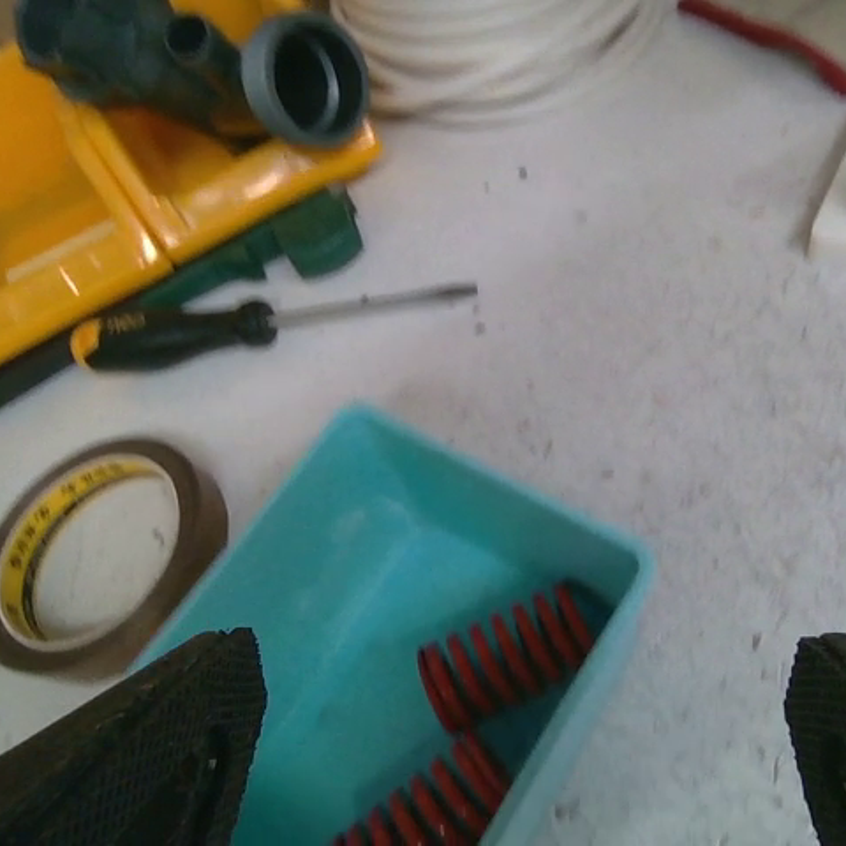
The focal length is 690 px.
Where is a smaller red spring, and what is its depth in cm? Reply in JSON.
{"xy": [467, 691], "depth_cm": 20.5}
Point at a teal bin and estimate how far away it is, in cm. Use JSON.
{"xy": [388, 547], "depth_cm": 25.6}
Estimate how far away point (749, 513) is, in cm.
24.4
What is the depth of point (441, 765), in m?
0.195
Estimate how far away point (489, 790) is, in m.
0.186
